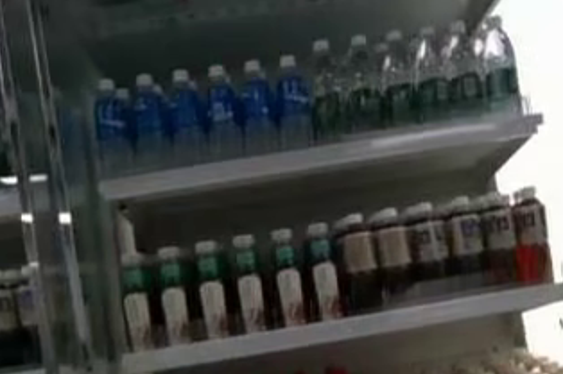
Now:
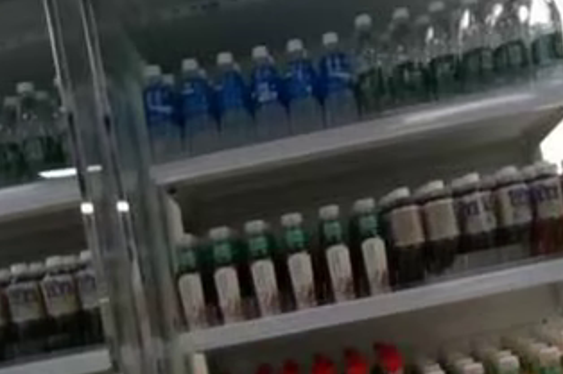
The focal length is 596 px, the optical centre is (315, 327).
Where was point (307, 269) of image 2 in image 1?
[257, 292]
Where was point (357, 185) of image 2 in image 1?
[311, 209]
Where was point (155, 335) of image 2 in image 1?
[98, 355]
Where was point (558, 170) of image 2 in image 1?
[510, 202]
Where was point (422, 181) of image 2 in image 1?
[376, 208]
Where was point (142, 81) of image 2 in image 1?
[96, 94]
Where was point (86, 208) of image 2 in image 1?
[26, 220]
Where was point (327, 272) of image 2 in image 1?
[277, 296]
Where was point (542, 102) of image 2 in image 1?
[495, 135]
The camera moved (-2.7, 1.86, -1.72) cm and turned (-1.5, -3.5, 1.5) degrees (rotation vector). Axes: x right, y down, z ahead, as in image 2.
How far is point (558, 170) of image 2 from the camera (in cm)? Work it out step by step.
In image 1: (510, 202)
Lens distortion: small
With the camera's turn undone = (510, 202) rotated by (1.5, 3.5, -1.5) degrees = (549, 177)
Parallax in x = 549 - 558 = -9 px, too small to triangulate
Estimated depth ≈ 119.5 cm
